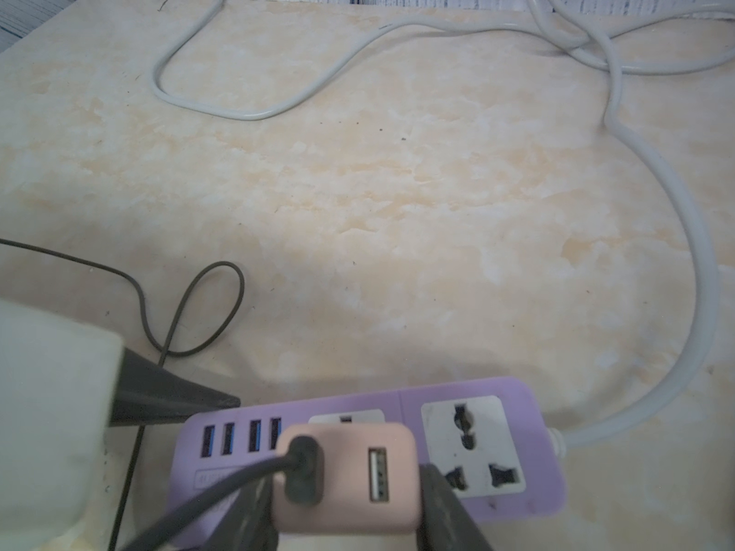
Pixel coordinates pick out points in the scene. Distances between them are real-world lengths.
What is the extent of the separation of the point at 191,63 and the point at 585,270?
407 mm

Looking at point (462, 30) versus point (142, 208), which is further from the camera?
point (462, 30)

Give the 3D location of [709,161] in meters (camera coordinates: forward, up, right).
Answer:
(0.220, 0.069, 0.220)

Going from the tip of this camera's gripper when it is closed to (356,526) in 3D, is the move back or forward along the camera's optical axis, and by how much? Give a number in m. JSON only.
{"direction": "back", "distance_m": 0.024}

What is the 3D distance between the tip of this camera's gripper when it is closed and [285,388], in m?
0.08

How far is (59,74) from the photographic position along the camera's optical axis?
0.34 metres

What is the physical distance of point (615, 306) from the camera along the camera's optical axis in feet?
0.57

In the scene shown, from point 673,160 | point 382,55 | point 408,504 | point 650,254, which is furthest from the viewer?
point 382,55

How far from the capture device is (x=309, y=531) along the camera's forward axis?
0.225 ft

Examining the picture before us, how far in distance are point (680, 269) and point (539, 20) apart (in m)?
0.24

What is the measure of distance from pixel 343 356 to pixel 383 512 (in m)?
0.10

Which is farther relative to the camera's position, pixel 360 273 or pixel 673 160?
pixel 673 160

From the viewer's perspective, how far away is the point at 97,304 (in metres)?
0.19

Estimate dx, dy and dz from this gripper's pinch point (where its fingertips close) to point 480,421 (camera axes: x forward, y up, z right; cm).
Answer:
(2.7, 0.2, 4.9)

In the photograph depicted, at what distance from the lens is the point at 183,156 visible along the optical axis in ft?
0.84

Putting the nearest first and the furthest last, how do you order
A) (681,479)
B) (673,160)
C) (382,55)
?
1. (681,479)
2. (673,160)
3. (382,55)

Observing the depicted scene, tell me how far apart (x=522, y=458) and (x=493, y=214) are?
13.9 cm

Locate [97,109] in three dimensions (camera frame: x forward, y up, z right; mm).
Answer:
(300, 157, -275)

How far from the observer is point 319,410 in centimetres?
12.5

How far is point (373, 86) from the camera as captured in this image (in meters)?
0.28

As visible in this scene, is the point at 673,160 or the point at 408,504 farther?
the point at 673,160

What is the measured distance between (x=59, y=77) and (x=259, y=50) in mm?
236

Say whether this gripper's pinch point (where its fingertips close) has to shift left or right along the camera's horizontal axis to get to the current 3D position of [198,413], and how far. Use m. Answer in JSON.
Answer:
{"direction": "left", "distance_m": 0.066}

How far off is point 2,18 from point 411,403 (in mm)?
737

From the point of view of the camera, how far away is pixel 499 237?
0.20m

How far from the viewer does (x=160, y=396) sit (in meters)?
0.11

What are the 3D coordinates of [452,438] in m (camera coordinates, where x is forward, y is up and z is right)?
(0.117, -0.058, 0.032)
